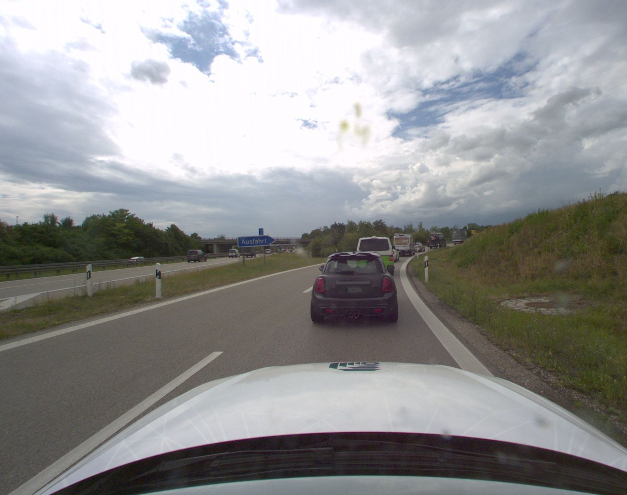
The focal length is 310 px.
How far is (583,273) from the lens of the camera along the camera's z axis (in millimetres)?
7929

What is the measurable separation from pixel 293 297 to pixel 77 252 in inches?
2414

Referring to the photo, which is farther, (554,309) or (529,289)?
(529,289)

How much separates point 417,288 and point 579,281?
186 inches

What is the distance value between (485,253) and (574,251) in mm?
8708

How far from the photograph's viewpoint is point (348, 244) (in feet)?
195

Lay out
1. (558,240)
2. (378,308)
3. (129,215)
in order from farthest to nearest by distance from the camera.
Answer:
(129,215) → (558,240) → (378,308)

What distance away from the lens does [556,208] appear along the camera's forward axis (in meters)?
15.3

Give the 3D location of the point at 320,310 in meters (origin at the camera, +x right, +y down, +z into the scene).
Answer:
(0.18, 1.19, 5.90)

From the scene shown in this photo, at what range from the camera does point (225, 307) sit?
8373 mm

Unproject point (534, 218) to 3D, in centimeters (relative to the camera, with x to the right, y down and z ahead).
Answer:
(1275, -166, 1624)

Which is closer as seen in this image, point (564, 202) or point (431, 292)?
point (431, 292)

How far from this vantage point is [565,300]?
6.93 m

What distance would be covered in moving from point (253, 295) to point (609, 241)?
1082 centimetres

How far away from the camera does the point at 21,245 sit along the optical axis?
53.1 m

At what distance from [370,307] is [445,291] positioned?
14.8 ft

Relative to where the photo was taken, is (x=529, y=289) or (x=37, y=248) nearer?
(x=529, y=289)

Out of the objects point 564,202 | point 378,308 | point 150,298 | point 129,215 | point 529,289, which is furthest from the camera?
point 129,215

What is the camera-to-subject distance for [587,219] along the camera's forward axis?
34.8 feet

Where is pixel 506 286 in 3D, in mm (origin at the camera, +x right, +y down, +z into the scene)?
(6534, 1304, 9633)

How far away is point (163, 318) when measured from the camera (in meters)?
7.24

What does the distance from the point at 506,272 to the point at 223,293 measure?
11.2m

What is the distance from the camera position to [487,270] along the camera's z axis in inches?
561
